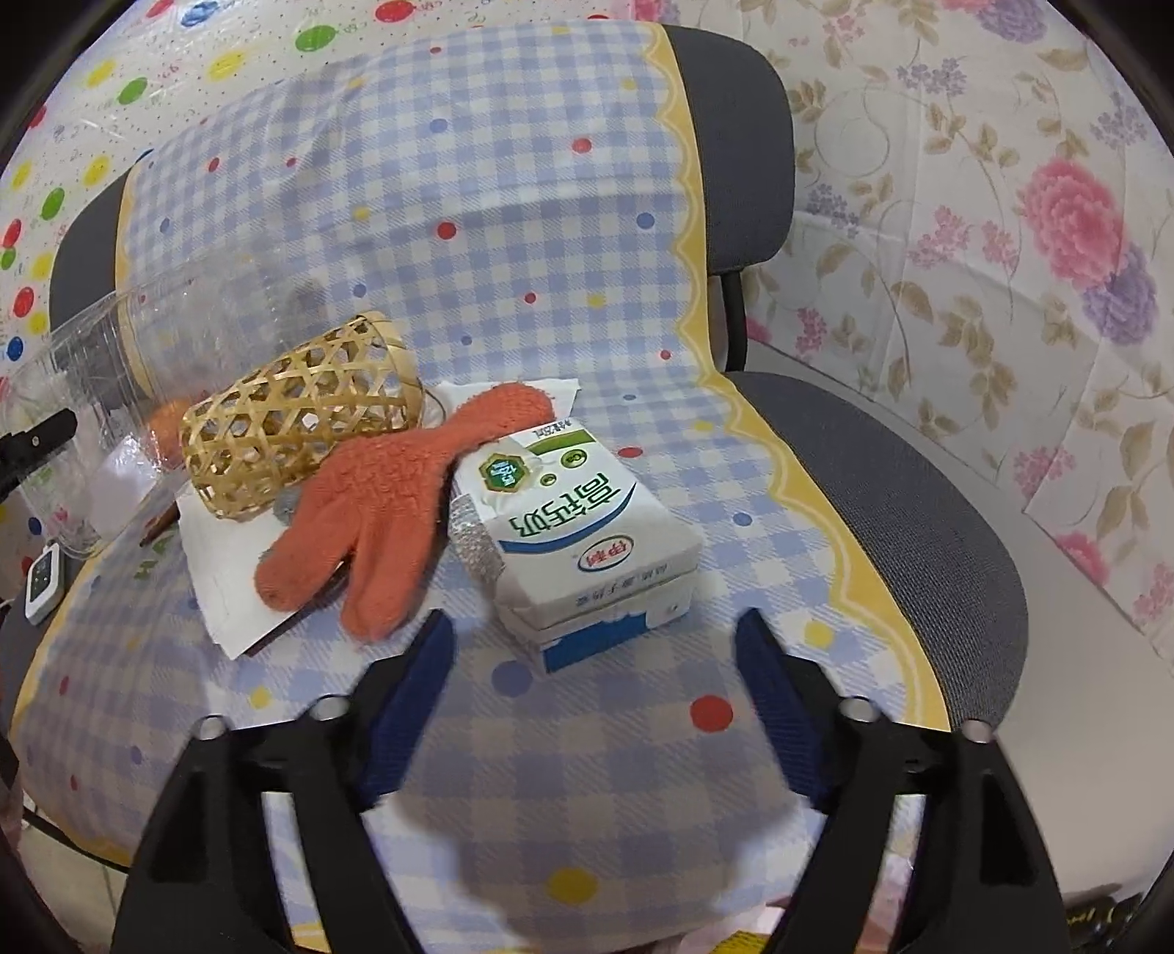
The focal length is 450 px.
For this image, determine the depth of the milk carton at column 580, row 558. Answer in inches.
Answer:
Approx. 6.1 in
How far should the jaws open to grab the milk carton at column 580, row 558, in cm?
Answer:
Approx. 7.2 cm
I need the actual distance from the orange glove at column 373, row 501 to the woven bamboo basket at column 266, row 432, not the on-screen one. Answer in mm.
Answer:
Approx. 75 mm
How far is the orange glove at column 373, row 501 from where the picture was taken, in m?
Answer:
Approx. 0.185 m
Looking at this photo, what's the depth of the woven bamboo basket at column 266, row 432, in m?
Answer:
Approx. 0.183 m
